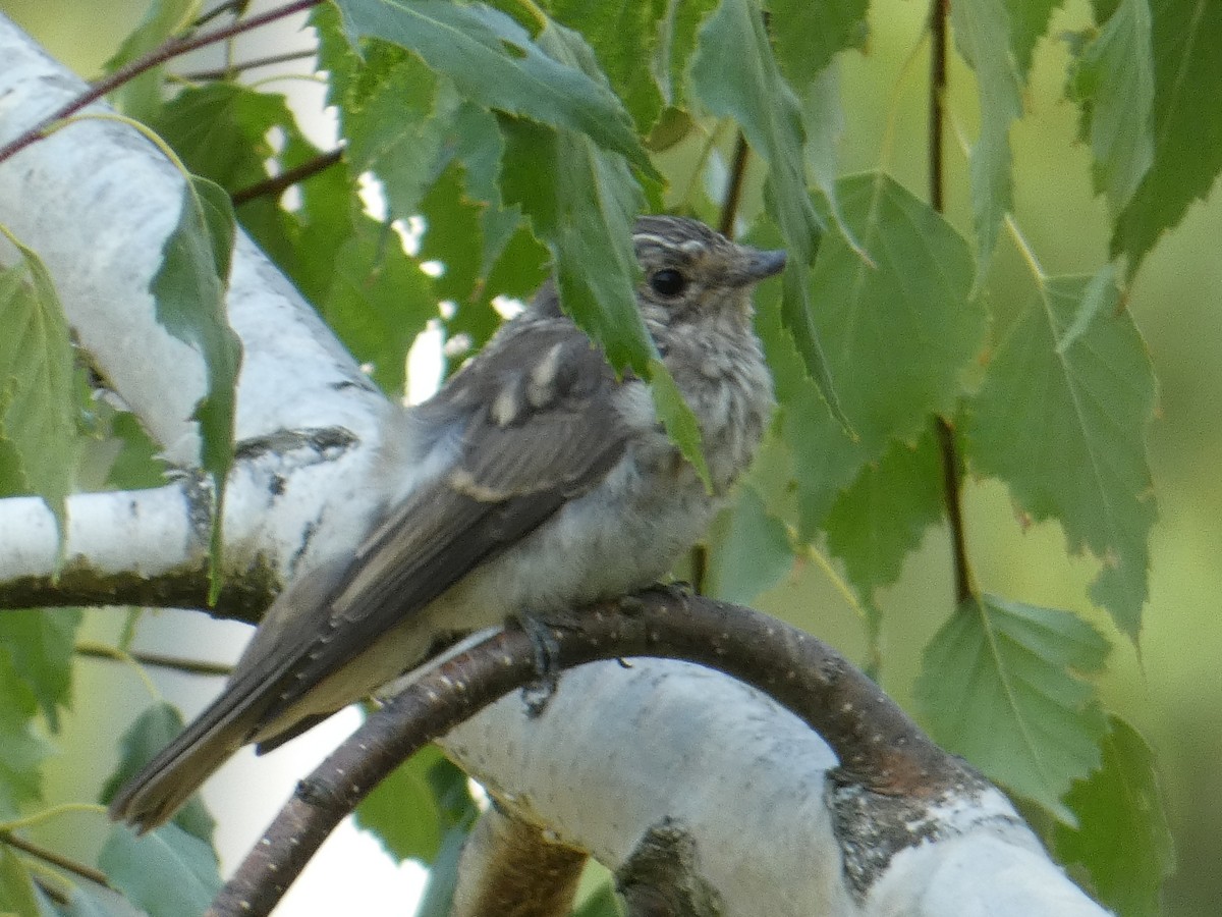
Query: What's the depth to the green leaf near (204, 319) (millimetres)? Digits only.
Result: 385
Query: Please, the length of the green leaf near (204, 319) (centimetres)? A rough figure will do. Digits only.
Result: 6
